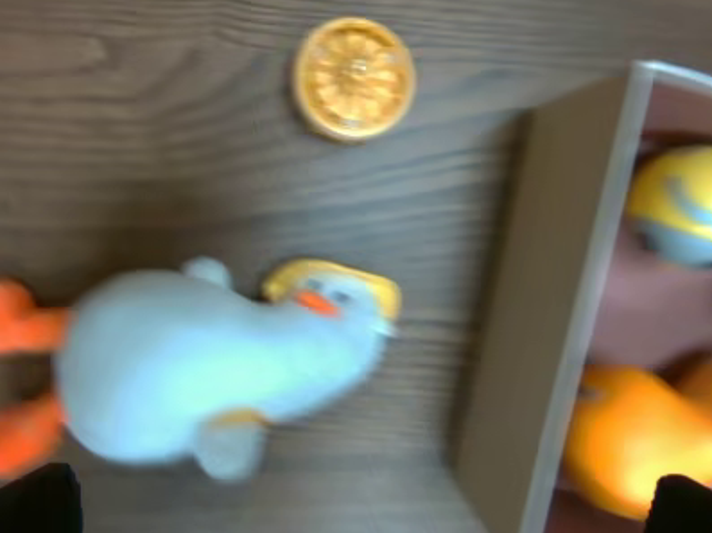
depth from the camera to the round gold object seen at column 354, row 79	252 mm
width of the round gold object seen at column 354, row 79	53 mm
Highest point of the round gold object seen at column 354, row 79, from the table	23 mm
